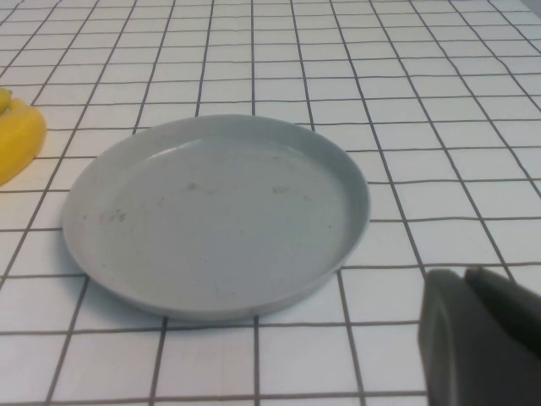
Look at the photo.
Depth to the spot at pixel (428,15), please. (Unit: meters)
0.603
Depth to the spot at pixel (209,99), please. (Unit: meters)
0.461
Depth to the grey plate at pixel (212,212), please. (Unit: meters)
0.342
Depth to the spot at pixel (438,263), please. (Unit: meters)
0.310
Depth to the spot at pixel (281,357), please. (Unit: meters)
0.262
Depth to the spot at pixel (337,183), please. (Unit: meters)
0.358
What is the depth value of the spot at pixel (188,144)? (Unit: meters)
0.396
